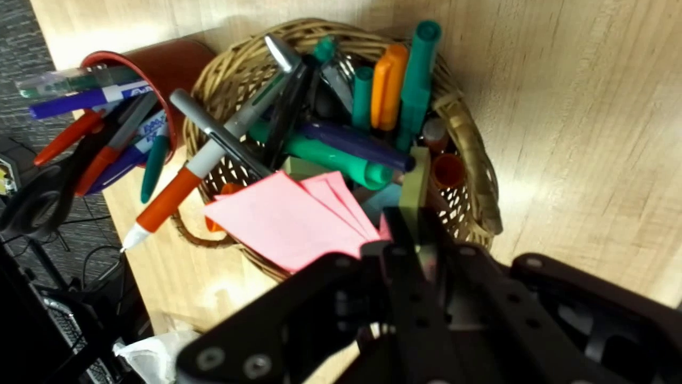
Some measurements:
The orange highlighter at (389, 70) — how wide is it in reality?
About 11mm, judging by the image.

